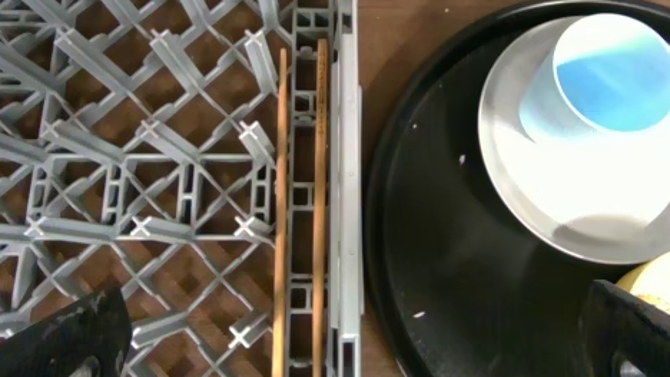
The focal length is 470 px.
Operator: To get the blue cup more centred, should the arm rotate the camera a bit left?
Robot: No.
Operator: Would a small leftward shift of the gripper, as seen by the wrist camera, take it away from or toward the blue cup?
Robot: Away from.
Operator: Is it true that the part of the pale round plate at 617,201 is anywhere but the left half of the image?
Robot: Yes.
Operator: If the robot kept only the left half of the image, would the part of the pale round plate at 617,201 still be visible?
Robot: No.
